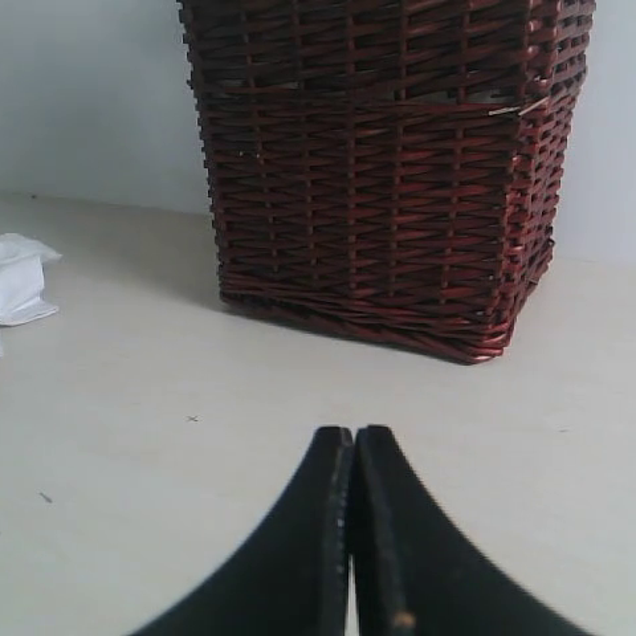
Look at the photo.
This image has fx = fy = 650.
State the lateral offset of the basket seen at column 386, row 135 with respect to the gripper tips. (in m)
Right 0.030 m
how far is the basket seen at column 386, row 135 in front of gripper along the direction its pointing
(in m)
0.361 m
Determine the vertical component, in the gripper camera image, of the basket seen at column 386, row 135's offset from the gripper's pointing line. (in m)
Up 0.016 m
